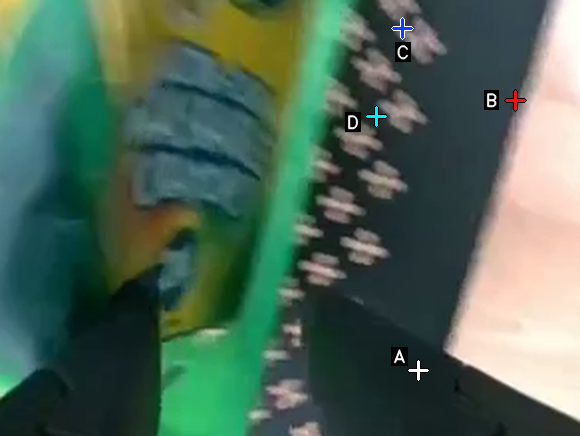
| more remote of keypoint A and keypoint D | keypoint D |
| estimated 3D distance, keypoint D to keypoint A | 3 in |
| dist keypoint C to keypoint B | 1 in |
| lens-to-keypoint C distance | 6 in |
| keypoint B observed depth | 6 in |
